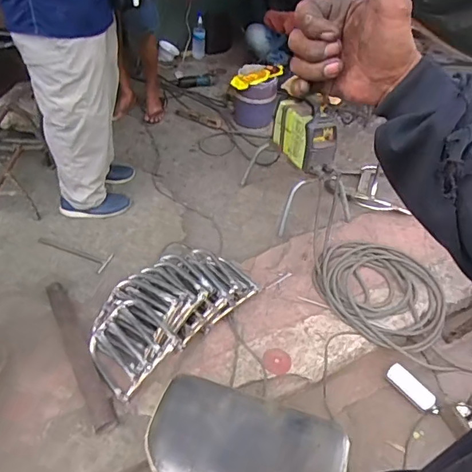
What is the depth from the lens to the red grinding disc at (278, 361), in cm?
139.7
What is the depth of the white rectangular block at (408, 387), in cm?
147.0
